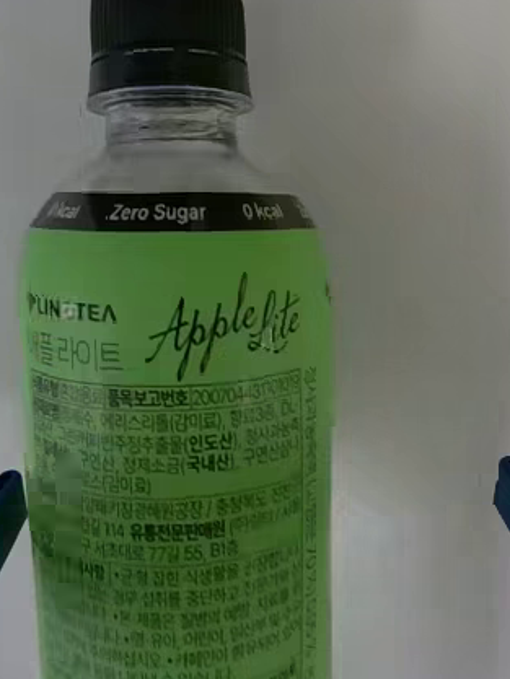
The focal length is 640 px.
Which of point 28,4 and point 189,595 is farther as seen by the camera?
point 28,4

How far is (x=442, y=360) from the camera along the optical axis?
16.7cm

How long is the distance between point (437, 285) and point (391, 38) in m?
0.06

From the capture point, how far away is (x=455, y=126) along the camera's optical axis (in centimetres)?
15.6

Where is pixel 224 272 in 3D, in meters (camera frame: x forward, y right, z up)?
(0.104, -0.005, 0.011)

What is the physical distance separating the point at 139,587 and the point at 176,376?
3.7cm

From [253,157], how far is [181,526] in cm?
9.3

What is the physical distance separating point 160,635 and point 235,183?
0.258ft

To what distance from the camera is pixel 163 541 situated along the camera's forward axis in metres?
0.11

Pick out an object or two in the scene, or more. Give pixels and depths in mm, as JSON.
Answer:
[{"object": "green Apple Lite bottle", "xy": [173, 459], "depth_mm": 106}]

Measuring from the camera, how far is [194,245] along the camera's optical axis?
0.10 m

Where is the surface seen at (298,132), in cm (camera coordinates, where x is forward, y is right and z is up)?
(15.7, 1.1, 5.2)

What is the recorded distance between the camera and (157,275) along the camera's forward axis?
102mm

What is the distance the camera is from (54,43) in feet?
0.51

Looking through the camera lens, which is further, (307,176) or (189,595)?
(307,176)

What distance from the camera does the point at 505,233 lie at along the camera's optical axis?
6.31 inches

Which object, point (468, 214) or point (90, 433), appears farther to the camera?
point (468, 214)

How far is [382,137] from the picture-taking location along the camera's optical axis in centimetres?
15.7
